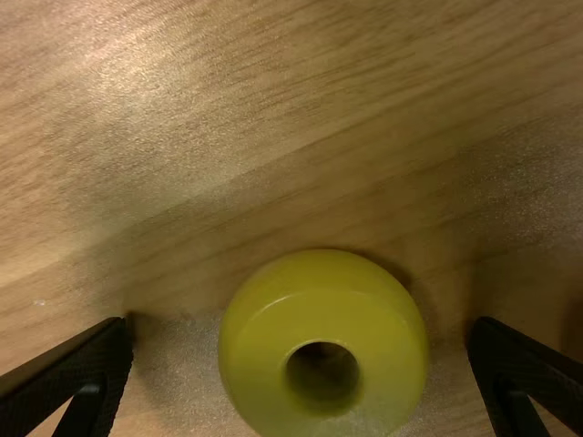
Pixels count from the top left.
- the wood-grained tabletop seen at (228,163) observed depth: 8.5 centimetres
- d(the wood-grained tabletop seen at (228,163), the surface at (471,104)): 5.8 centimetres
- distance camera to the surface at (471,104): 8.1 centimetres
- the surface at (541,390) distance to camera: 6.3 centimetres
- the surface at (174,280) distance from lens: 9.2 centimetres
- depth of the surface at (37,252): 9.1 centimetres
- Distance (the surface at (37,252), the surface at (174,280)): 3.6 centimetres
